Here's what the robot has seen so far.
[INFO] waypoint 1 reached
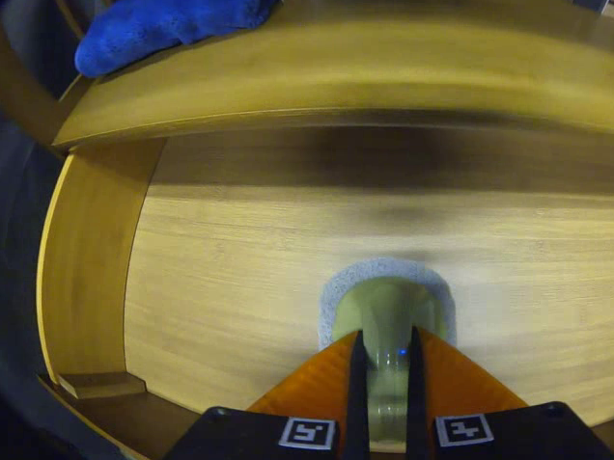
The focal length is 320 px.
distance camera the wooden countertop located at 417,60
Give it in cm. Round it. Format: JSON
{"value_cm": 13}

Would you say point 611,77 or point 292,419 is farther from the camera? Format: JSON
{"value": "point 611,77"}

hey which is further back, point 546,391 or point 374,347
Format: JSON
{"value": "point 546,391"}

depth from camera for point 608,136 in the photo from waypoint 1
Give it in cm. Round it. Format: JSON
{"value_cm": 9}

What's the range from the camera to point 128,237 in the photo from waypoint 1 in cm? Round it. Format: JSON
{"value_cm": 28}

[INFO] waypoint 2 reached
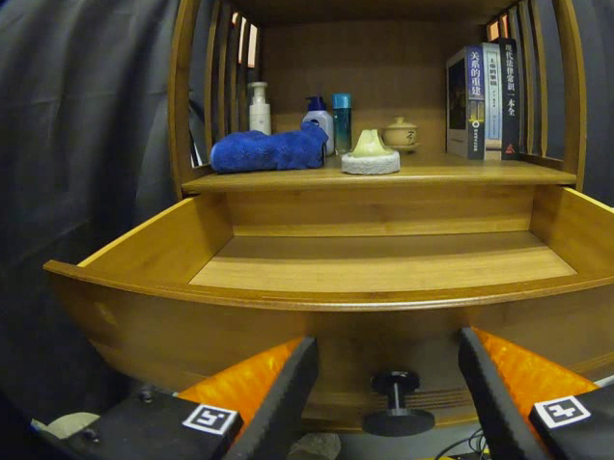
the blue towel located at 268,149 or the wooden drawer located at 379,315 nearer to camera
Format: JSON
{"value": "wooden drawer"}

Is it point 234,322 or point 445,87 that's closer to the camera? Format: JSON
{"value": "point 234,322"}

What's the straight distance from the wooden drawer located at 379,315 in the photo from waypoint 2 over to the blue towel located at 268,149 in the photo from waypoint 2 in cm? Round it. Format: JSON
{"value_cm": 36}

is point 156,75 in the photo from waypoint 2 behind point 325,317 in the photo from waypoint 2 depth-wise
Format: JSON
{"value": true}

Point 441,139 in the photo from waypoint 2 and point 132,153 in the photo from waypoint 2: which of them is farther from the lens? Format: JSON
{"value": "point 132,153 in the photo from waypoint 2"}

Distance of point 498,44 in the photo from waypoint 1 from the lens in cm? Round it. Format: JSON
{"value_cm": 12}

